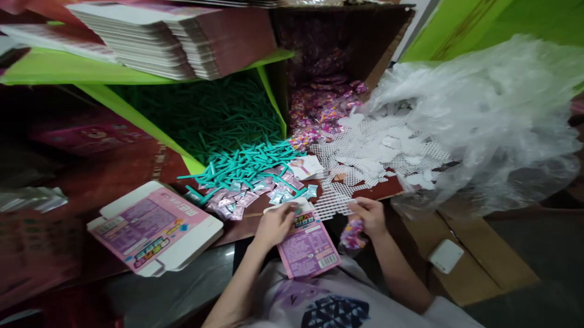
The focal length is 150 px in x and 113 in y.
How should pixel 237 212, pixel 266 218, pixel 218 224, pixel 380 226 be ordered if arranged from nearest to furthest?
pixel 380 226 < pixel 266 218 < pixel 218 224 < pixel 237 212

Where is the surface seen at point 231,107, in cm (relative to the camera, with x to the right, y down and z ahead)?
(-23.9, -30.0, 63.3)

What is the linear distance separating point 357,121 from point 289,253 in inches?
21.96

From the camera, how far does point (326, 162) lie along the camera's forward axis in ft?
1.733

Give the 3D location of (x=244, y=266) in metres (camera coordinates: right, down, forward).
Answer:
(-0.086, 0.255, 0.294)

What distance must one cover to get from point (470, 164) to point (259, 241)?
57.0 cm

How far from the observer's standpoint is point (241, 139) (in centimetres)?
61.5

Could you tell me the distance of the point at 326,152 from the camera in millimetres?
536

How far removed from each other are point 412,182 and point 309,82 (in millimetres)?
700

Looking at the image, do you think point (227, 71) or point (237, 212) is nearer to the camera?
point (227, 71)

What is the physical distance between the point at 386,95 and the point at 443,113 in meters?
0.170

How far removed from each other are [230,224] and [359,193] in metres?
0.402

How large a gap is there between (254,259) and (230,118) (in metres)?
0.621

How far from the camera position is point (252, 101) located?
640 millimetres

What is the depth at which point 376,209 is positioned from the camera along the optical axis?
0.909ft

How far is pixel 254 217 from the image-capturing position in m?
0.451

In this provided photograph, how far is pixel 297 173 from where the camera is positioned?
0.459 meters

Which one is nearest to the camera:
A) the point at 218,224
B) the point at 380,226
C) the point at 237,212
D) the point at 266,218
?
the point at 380,226

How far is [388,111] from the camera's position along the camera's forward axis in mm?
546

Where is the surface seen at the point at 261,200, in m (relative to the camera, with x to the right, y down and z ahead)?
(-0.090, 0.152, 0.476)

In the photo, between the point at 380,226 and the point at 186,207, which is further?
the point at 186,207

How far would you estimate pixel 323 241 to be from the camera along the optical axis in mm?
373
